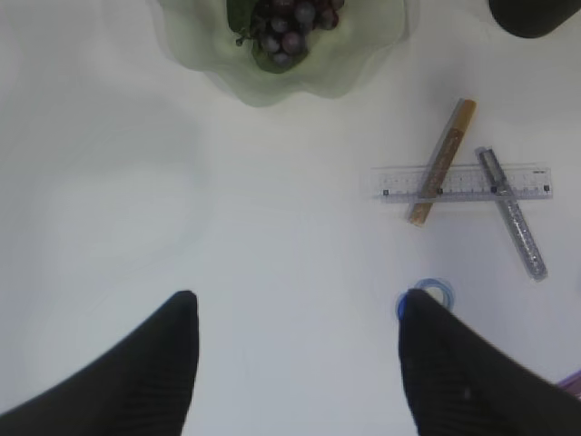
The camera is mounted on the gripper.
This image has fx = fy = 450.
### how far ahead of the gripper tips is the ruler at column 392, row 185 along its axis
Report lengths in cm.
I'd say 30.3 centimeters.

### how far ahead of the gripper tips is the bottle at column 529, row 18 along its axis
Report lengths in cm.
I'd say 35.6 centimeters.

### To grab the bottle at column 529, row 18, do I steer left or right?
Right!

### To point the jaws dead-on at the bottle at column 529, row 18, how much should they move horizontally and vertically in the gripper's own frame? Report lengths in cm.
Shift 21.9 centimeters right and 8.2 centimeters up.

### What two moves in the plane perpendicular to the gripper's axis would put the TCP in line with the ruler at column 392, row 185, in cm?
It's 9.3 centimeters right and 6.5 centimeters down in the gripper's frame.

